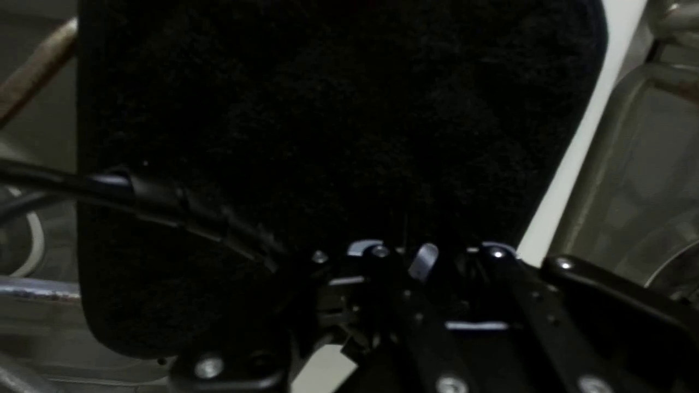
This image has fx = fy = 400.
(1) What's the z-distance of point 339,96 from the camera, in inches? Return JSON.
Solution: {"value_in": 5.5}
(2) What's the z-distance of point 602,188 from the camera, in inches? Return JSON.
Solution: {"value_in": 7.3}
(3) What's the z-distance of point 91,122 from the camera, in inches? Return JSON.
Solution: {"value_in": 5.1}
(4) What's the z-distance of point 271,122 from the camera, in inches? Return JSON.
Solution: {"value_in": 5.6}
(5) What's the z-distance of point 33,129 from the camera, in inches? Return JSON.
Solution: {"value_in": 7.0}
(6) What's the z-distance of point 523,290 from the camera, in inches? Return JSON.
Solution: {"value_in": 4.0}
